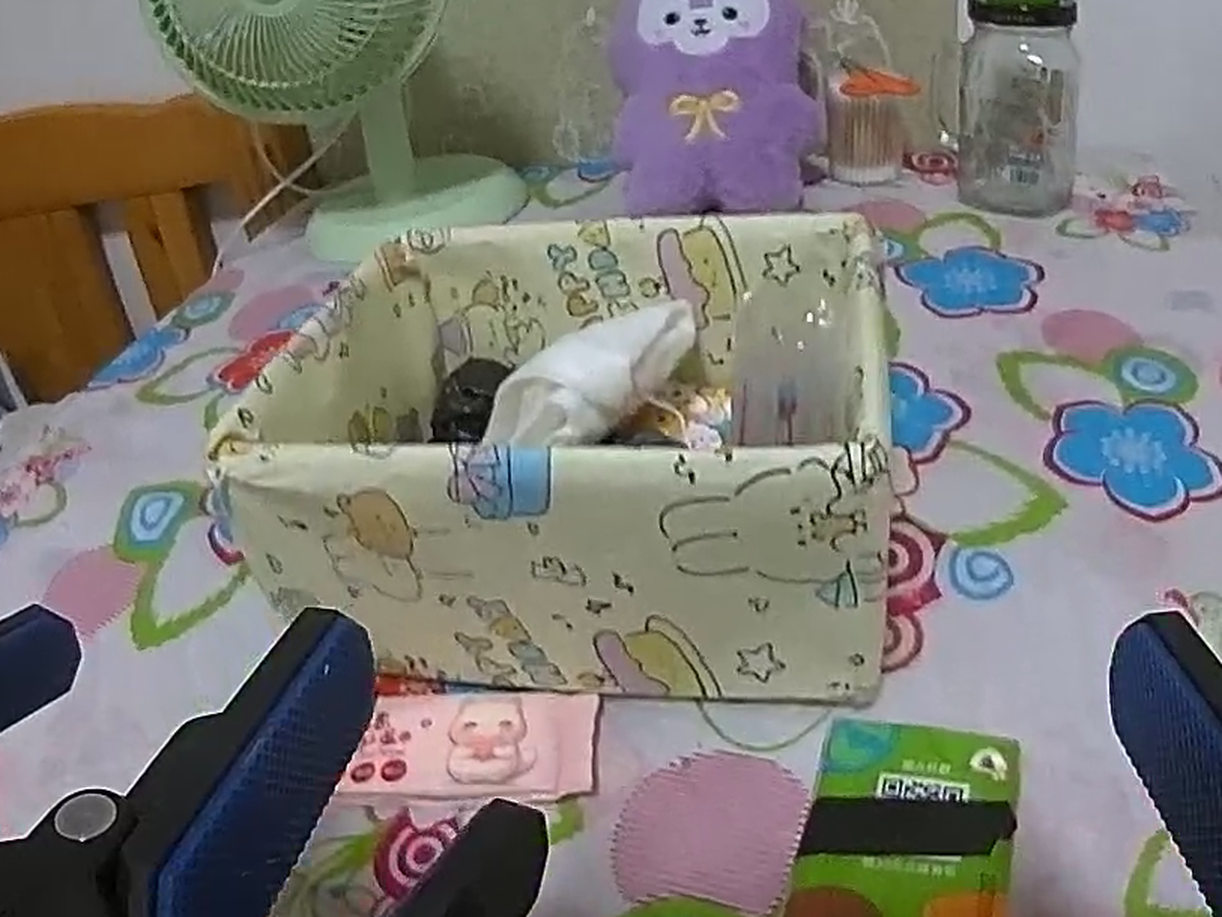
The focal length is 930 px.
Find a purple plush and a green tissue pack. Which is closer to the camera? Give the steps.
Purple plush: pixel (702, 74), depth ≈ 58.5 cm
Green tissue pack: pixel (904, 856), depth ≈ 19.7 cm
Depths: 19.7 < 58.5
Answer: green tissue pack
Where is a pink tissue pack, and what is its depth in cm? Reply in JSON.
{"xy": [477, 743], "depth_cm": 24.9}
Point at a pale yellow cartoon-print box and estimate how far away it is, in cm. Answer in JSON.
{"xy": [565, 562], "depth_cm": 23.9}
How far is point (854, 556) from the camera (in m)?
0.232
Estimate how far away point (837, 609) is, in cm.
24.3
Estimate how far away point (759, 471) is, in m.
0.219
